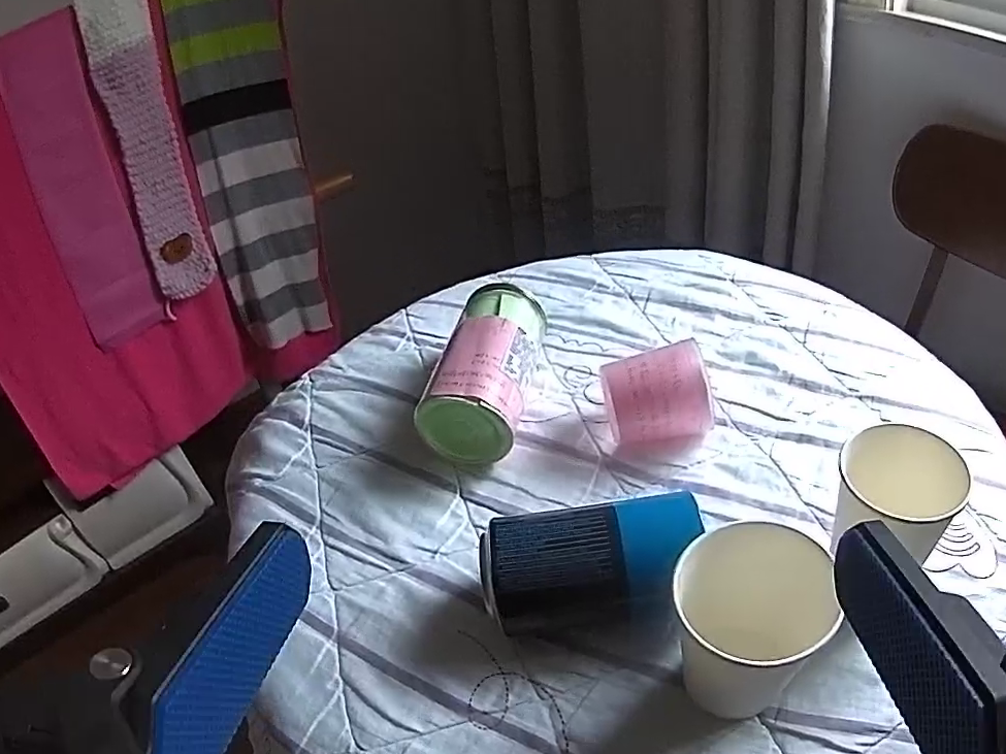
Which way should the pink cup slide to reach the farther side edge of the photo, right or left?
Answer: Left
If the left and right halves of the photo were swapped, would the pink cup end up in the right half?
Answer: No
